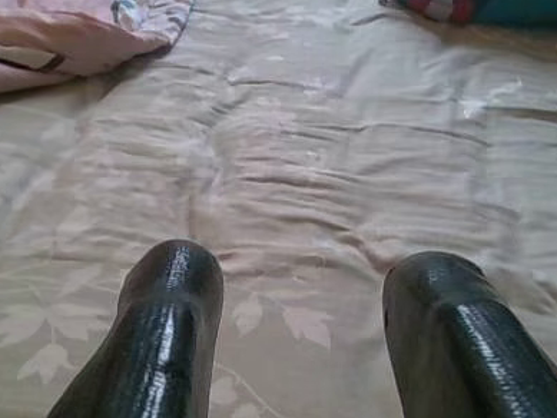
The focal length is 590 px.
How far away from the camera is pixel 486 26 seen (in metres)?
0.90

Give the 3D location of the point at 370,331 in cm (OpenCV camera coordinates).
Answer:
(6.3, 8.5, 39.2)

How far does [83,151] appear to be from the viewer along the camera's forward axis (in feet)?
1.75

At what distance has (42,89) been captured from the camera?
0.61 m

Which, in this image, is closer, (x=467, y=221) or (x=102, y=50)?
(x=467, y=221)

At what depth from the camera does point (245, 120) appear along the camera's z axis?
0.62 metres

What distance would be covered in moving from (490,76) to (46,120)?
1.819ft

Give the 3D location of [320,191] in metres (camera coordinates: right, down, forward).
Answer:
(0.037, -0.015, 0.527)

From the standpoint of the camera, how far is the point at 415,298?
0.09 meters

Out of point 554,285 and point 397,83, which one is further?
point 397,83

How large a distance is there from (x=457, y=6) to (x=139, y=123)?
54.5 cm

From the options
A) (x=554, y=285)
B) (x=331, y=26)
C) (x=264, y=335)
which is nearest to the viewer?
(x=264, y=335)

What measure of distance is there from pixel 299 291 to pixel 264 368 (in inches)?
3.03

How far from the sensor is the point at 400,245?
0.47m

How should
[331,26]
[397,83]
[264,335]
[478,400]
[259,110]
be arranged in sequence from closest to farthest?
[478,400], [264,335], [259,110], [397,83], [331,26]

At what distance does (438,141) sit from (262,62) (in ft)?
0.82

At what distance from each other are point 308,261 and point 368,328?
0.252 feet

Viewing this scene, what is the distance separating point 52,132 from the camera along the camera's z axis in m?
0.55

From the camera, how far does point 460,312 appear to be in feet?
0.24

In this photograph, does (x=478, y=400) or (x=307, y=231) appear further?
(x=307, y=231)

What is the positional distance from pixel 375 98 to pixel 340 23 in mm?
233

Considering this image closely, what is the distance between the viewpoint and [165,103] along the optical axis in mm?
628

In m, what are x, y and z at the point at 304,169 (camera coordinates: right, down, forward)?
(0.023, -0.037, 0.553)
